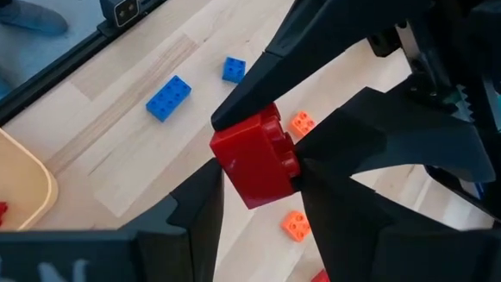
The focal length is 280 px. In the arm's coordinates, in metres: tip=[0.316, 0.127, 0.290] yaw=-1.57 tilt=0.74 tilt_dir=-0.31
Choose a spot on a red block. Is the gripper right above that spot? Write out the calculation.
Red block: at (259, 154)
Where the gripper would land: (259, 172)
Gap right in the image ≈ -0.005 m
Gap up in the image ≈ 0.004 m
Image right, in the arm's axes = (cos(yaw), sin(yaw)) = (cos(-1.57), sin(-1.57)) = (0.001, -1.000)
Image up, in the arm's axes = (-sin(yaw), cos(yaw)) = (1.000, 0.001)
Move = gap right × image right + gap up × image up = -0.005 × (0.001, -1.000) + 0.004 × (1.000, 0.001) = (0.004, 0.005) m
Target = tip + move = (0.316, 0.127) + (0.004, 0.005) = (0.320, 0.132) m
Length of the move = √(0.004² + 0.005²) = 0.006 m
Lined up (within 0.02 m)? 0.006 < 0.02, so yes
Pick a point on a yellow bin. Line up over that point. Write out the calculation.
Yellow bin: at (2, 178)
Where the gripper would land: (259, 172)
Gap right in the image ≈ -0.220 m
Gap up in the image ≈ 0.030 m (measured parallel to the ground, though from here the point appears below the landing spot)
Image right, in the arm's axes = (cos(yaw), sin(yaw)) = (cos(-1.57), sin(-1.57)) = (0.001, -1.000)
Image up, in the arm's axes = (-sin(yaw), cos(yaw)) = (1.000, 0.001)
Move = gap right × image right + gap up × image up = -0.220 × (0.001, -1.000) + 0.030 × (1.000, 0.001) = (0.030, 0.220) m
Target = tip + move = (0.316, 0.127) + (0.030, 0.220) = (0.346, 0.347) m
Length of the move = √(0.030² + 0.220²) = 0.222 m
Lined up before the move (within 0.02 m)? 0.222 ≥ 0.02, so no
